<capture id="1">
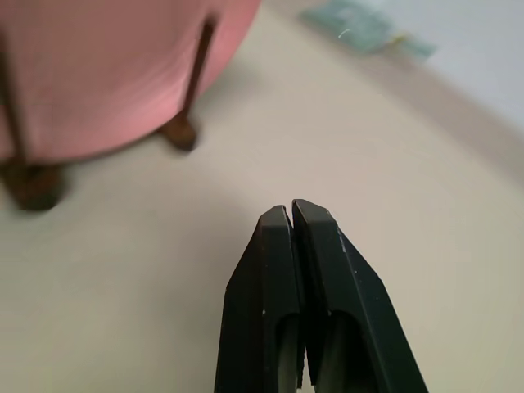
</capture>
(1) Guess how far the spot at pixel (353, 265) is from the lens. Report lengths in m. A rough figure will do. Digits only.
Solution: 0.07
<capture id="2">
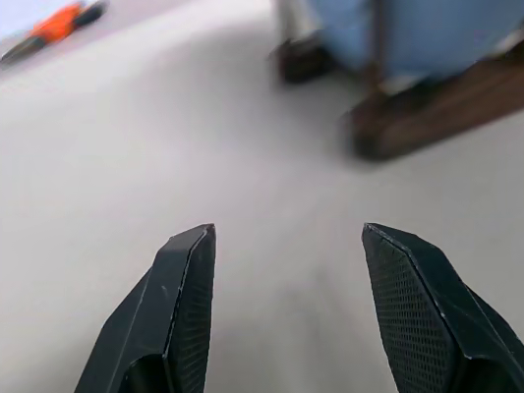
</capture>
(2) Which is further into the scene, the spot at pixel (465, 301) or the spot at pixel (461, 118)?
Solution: spot at pixel (461, 118)
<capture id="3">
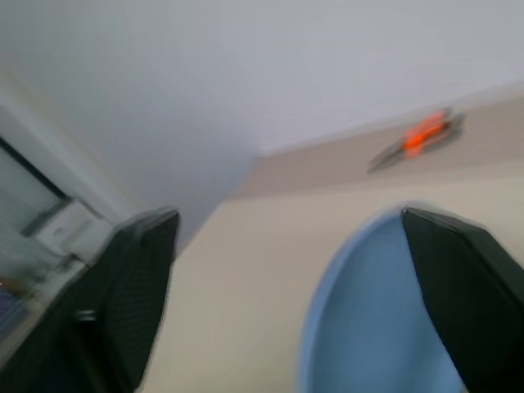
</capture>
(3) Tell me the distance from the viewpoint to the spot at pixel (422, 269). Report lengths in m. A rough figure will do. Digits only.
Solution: 0.09
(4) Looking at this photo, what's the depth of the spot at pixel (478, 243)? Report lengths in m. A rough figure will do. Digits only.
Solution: 0.07
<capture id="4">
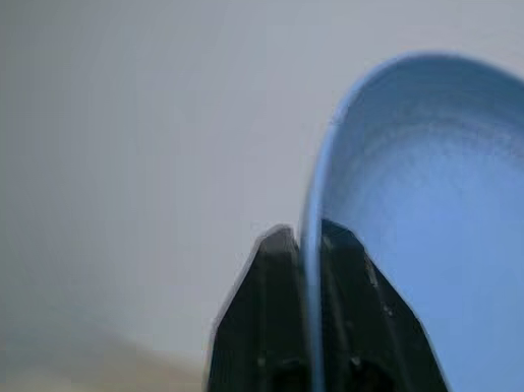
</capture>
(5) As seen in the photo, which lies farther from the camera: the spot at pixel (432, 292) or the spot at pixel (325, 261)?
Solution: spot at pixel (432, 292)
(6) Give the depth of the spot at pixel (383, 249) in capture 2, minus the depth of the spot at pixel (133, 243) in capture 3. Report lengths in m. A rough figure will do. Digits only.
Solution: 0.02
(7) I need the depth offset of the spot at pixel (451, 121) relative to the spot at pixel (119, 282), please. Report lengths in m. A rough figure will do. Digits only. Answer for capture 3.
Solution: 0.47
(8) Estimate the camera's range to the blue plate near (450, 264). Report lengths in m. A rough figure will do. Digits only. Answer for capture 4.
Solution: 0.14
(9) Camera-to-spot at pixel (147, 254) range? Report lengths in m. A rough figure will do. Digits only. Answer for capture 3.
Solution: 0.07
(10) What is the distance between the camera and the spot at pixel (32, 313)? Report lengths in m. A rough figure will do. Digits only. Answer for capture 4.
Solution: 0.85
